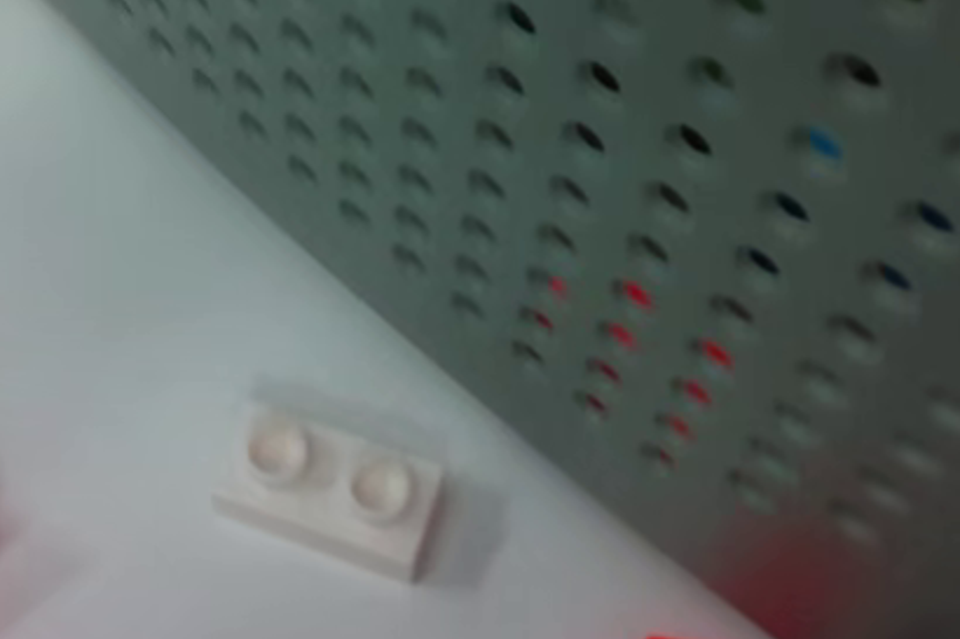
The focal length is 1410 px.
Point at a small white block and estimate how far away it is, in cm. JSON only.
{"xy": [352, 499], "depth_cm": 20.5}
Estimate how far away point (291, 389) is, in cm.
21.8
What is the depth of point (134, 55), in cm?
22.4
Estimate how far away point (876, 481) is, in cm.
14.1
